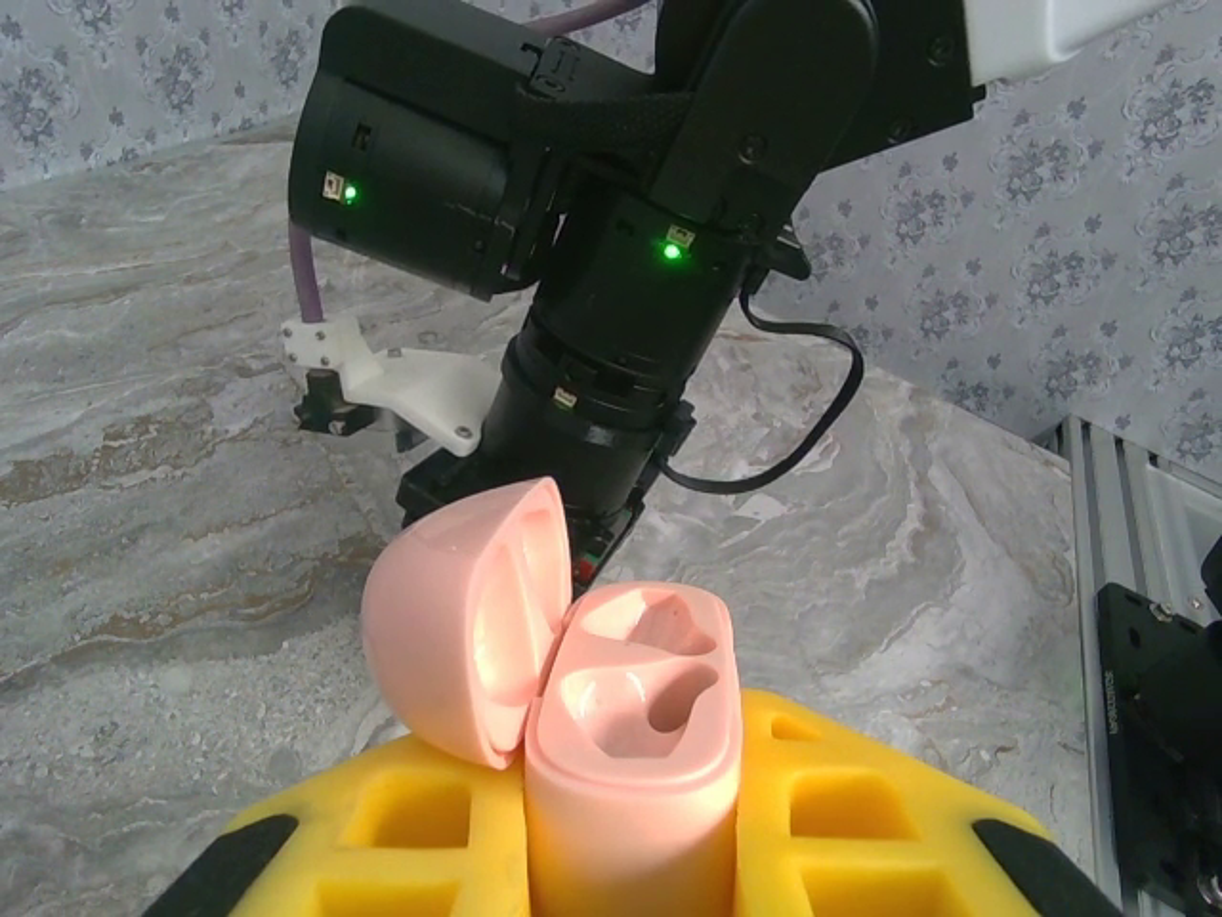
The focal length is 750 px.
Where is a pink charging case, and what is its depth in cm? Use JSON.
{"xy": [631, 765], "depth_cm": 6.3}
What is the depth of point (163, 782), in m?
0.26
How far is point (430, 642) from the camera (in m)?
0.06
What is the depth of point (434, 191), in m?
0.19
